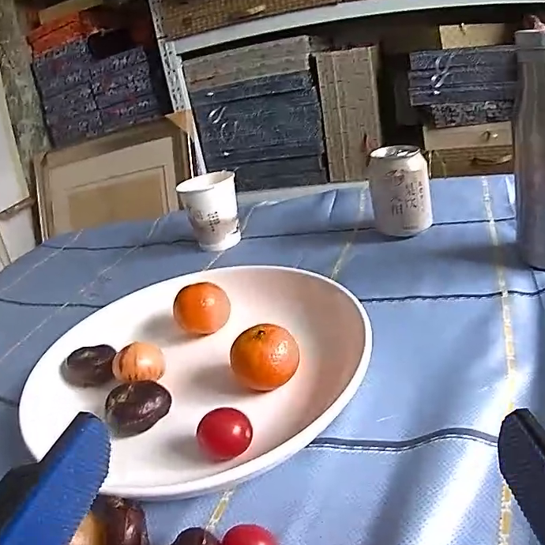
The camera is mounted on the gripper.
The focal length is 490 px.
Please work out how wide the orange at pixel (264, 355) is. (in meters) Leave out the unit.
0.045
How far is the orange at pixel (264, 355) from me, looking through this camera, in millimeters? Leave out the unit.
306
